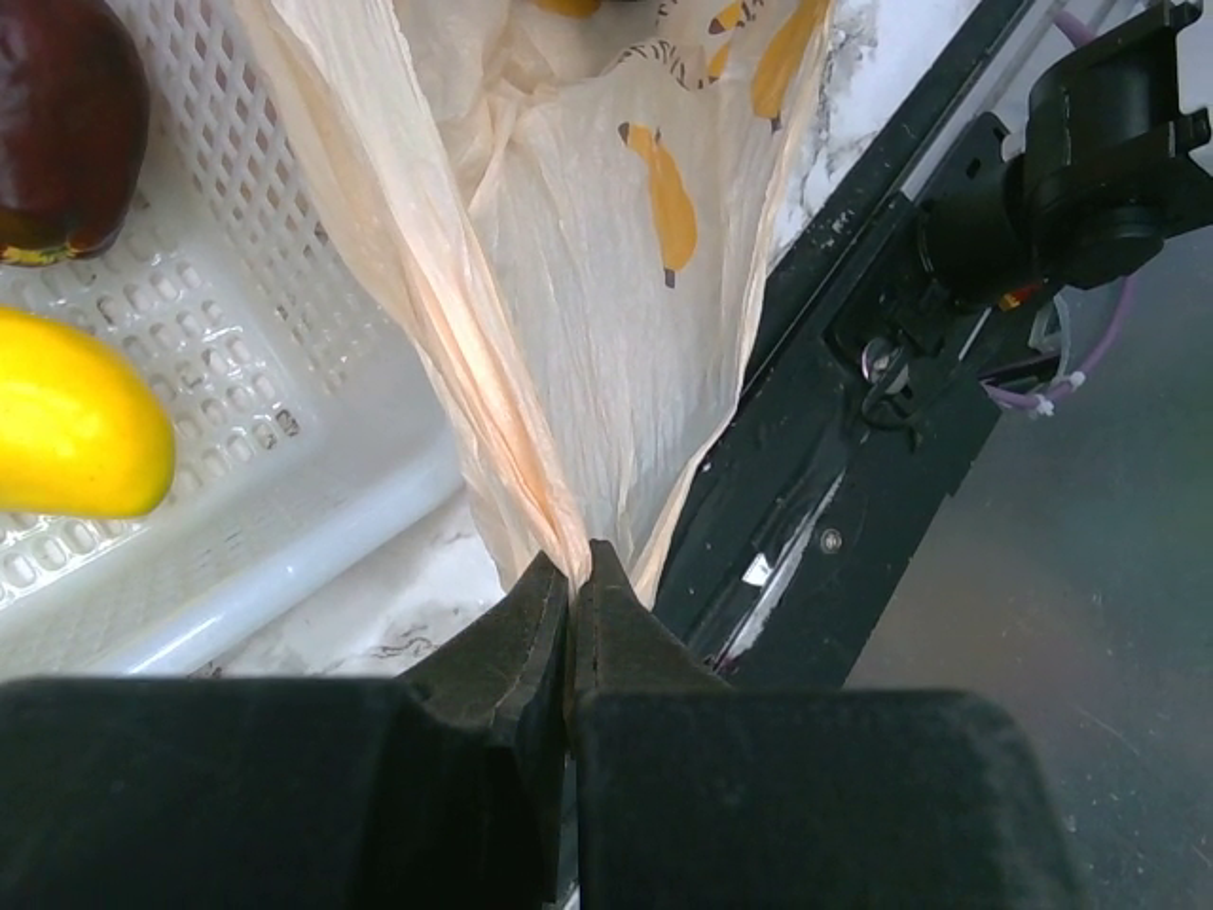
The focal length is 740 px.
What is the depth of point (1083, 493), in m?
0.439
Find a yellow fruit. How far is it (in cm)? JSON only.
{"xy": [86, 435], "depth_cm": 20.8}
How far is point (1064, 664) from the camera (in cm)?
41.7
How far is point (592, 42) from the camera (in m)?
0.344
